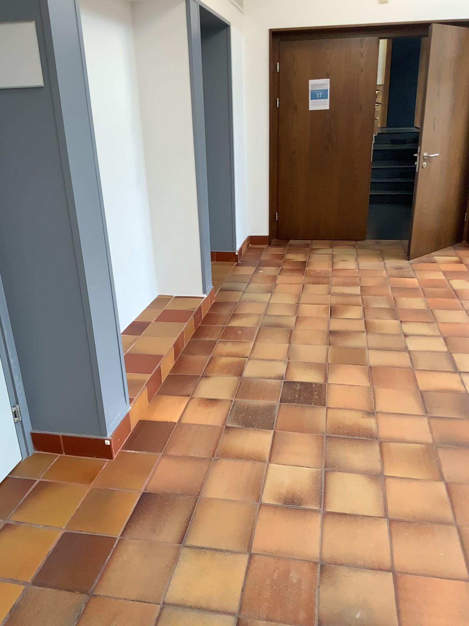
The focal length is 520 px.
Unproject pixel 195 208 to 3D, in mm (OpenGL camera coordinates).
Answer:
(-288, 742, -3934)

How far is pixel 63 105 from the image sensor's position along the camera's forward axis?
1913 millimetres

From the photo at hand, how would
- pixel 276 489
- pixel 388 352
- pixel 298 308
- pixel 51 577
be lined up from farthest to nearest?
pixel 298 308 → pixel 388 352 → pixel 276 489 → pixel 51 577

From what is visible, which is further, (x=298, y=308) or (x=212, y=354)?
(x=298, y=308)

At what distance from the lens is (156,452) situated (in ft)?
7.94

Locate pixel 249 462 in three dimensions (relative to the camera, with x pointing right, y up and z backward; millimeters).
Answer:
(71, -702, -2342)

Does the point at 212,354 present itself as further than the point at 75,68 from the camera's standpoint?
Yes

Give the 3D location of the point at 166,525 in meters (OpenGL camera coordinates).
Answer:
(-0.26, -0.84, -1.99)

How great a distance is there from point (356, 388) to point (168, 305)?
1.65 meters

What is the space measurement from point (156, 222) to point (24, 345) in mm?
1811

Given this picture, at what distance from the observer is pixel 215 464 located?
2330 mm

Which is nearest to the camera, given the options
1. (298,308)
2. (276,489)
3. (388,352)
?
(276,489)

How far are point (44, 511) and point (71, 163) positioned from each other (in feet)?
4.50

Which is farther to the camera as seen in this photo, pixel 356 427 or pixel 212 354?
pixel 212 354

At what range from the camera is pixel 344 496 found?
212 cm

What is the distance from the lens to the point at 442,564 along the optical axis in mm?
1793

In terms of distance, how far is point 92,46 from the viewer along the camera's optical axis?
294cm

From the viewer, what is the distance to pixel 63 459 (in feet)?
7.81

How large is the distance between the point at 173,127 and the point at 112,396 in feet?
6.88

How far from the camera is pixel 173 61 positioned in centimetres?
352

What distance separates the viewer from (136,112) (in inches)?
140

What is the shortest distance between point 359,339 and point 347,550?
1.82 m

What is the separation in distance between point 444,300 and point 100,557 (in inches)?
129
